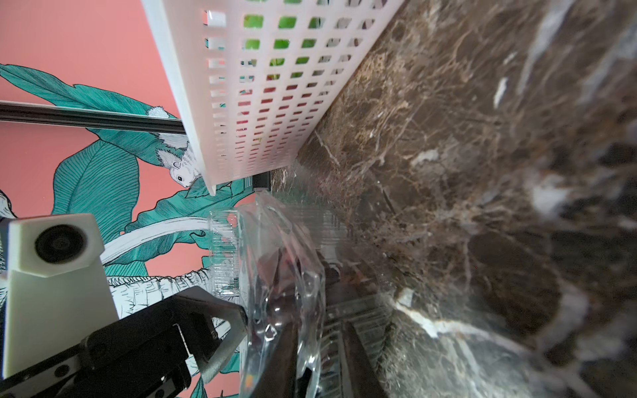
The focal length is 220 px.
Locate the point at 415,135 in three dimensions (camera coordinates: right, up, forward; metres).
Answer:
(0.050, 0.032, 0.111)

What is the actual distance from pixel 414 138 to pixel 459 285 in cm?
6.6

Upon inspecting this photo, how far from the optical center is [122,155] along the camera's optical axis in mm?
665

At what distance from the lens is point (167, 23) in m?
0.065

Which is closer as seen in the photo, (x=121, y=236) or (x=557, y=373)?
(x=557, y=373)

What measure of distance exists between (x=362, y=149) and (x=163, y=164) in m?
0.749

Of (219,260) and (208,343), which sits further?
(219,260)

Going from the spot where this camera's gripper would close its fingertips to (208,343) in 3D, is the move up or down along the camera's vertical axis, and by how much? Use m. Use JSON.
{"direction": "down", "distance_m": 0.044}

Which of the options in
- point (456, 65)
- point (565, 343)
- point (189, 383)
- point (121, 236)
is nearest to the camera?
point (565, 343)

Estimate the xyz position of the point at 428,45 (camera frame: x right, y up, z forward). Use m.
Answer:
(0.052, 0.068, 0.102)

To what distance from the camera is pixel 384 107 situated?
13.1 cm

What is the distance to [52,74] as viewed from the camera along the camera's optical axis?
49.9 cm

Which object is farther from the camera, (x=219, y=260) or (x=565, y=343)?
(x=219, y=260)

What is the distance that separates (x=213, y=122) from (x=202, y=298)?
114 millimetres

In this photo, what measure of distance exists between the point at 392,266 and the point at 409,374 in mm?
53

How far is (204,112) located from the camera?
0.117 m

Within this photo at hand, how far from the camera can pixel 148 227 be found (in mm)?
657

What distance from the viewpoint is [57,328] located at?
127 mm

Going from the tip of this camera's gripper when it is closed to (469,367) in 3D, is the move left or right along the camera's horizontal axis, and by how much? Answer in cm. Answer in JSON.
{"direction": "right", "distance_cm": 6.1}

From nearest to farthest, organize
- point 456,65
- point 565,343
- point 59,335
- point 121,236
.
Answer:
1. point 565,343
2. point 456,65
3. point 59,335
4. point 121,236

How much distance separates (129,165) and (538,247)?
2.860ft

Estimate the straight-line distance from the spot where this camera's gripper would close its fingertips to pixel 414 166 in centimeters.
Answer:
8.6

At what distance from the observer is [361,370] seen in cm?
6.8

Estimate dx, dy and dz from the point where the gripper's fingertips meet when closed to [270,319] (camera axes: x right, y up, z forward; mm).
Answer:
(-23, -3, 16)

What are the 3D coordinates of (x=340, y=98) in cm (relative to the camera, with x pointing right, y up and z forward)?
(2.0, 8.1, 18.1)

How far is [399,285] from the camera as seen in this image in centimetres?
12.4
